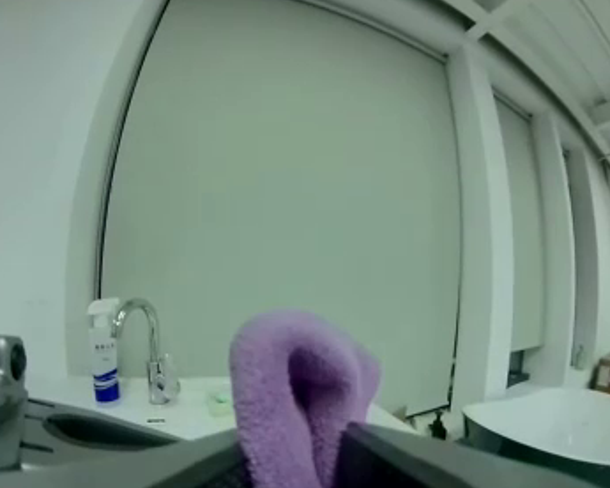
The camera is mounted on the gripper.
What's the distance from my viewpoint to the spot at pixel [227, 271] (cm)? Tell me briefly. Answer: The depth of the spot at pixel [227, 271] is 85.5 cm.
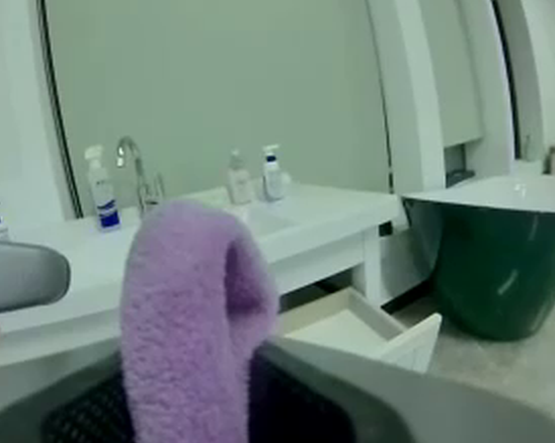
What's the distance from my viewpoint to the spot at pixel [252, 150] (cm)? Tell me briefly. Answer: The depth of the spot at pixel [252, 150] is 121.5 cm.
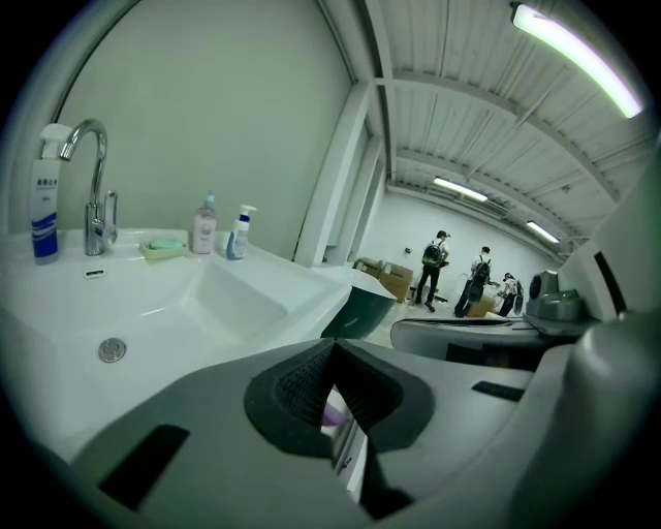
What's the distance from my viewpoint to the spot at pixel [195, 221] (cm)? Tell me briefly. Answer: The depth of the spot at pixel [195, 221] is 35.1 cm.
